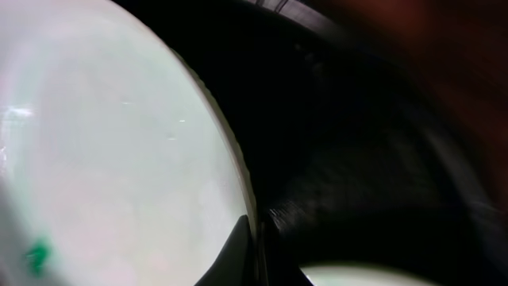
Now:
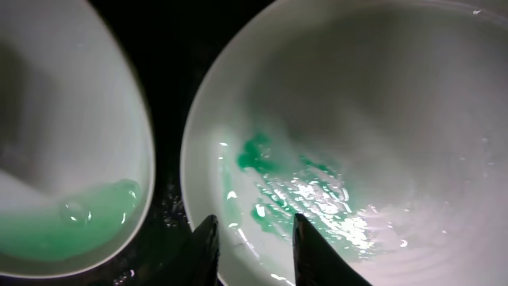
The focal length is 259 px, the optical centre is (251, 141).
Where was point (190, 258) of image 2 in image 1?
on the gripper
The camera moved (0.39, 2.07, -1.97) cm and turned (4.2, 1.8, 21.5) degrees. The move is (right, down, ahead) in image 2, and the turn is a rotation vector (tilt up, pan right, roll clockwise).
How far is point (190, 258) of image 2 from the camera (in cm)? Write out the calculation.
Same point in image 1: it moves with the camera, so can't triangulate
Estimated depth: about 6.3 cm
